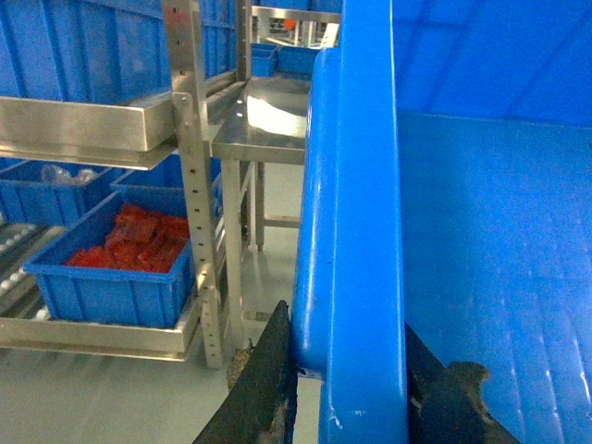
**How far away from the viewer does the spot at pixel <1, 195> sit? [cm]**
about 130.2 cm

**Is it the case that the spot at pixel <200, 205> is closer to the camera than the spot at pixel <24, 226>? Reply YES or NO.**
YES

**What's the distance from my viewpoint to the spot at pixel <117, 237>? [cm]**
about 115.7 cm

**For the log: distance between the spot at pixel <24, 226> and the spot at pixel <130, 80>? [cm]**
about 97.0 cm

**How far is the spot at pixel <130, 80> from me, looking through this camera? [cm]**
about 70.9 cm

